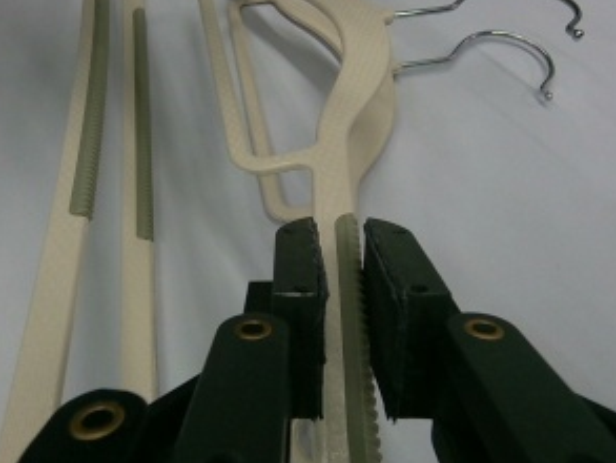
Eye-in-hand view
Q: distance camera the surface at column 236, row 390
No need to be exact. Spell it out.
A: Six centimetres
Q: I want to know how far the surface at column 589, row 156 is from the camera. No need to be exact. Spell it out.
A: Twenty centimetres
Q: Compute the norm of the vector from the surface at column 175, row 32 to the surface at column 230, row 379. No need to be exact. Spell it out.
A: Twenty-three centimetres
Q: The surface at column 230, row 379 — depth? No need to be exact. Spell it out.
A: Six centimetres
